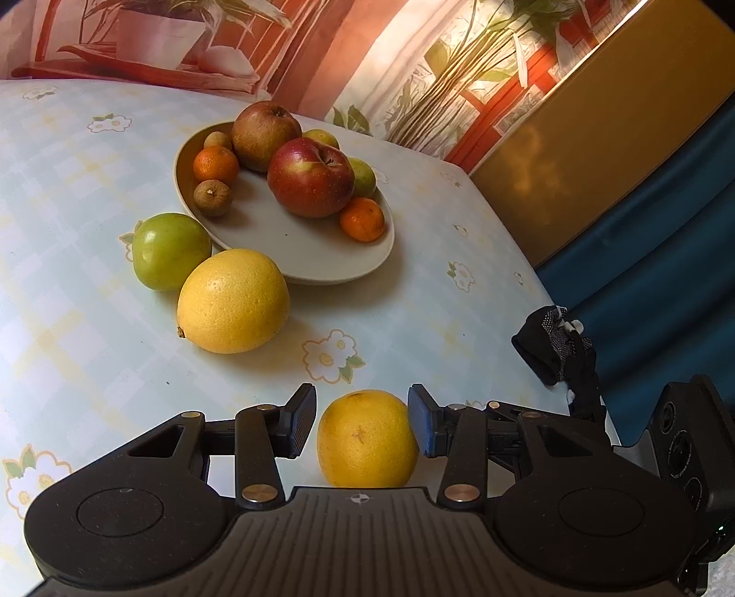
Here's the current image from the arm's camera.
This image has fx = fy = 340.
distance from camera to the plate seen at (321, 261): 26.4 centimeters
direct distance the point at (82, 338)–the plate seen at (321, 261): 18.1 centimeters
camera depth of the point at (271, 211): 26.7 centimeters
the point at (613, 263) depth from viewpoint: 63.8 centimeters
